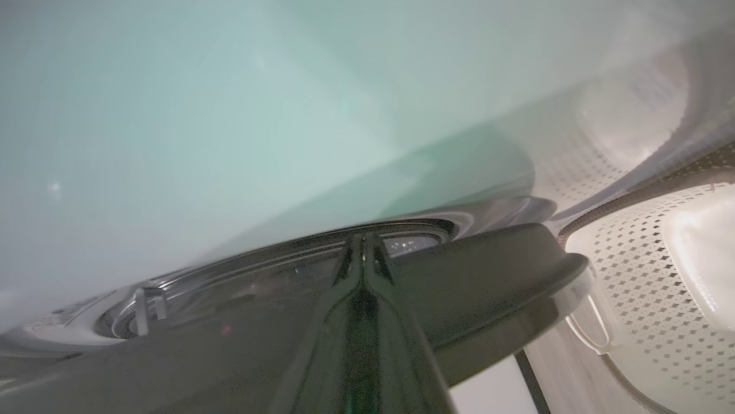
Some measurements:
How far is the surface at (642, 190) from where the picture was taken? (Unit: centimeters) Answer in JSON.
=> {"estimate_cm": 23.9}
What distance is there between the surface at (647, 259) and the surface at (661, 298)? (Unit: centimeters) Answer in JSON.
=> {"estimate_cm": 5.5}
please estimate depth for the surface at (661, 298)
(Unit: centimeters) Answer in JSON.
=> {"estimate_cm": 35.8}
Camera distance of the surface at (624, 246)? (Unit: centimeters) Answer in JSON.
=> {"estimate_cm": 37.5}
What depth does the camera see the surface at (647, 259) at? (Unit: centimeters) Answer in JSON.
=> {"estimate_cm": 36.6}
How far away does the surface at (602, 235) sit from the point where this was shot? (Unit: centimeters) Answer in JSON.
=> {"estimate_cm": 37.6}
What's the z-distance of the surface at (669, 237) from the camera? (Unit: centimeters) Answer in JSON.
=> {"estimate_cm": 34.8}
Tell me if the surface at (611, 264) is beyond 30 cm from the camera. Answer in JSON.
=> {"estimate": true}
